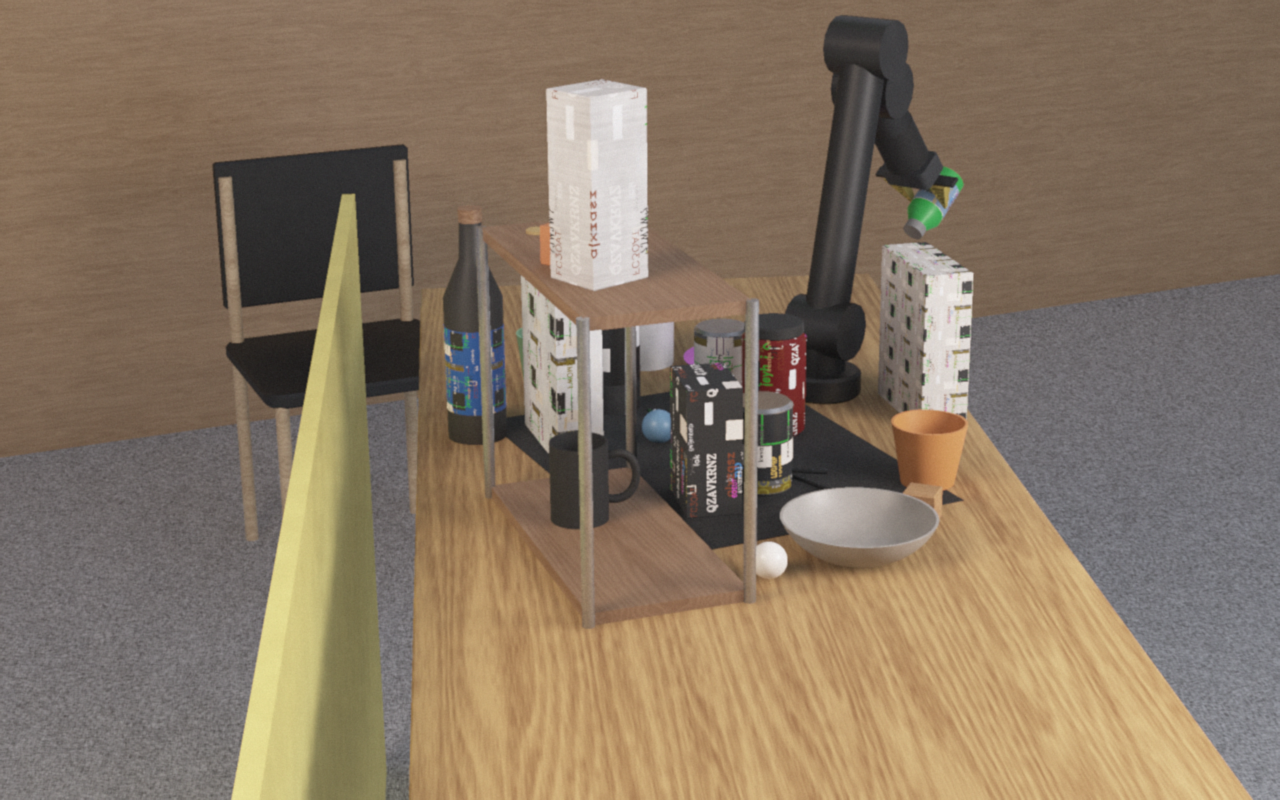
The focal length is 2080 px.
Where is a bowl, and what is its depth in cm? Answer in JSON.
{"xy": [859, 525], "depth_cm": 236.7}
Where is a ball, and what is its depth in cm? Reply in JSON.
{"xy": [770, 560], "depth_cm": 223.2}
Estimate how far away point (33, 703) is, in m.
3.883
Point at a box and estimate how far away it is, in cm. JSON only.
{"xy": [924, 329], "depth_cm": 264.2}
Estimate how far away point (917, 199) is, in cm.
297.0
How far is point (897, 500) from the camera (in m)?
2.366
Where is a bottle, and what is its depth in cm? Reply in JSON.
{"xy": [929, 208], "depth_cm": 295.8}
